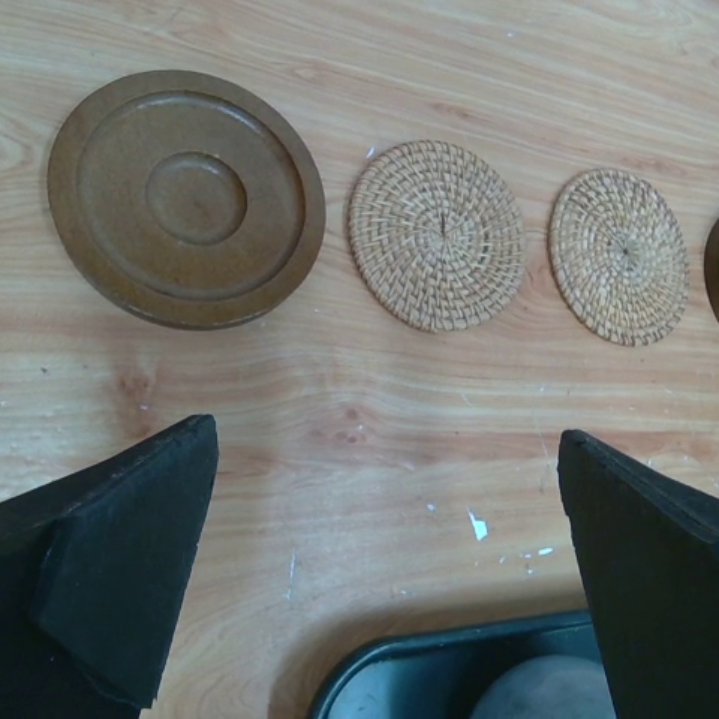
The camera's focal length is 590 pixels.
**Viewed in portrait after a clockwise quarter-turn, does the dark brown coaster at (187, 202) lie toward the bottom or top?**
Top.

**Where should a robot be, right or left of the dark brown coaster at (187, 202), to pull it away from the side edge of the picture it's nearest?**
Right.

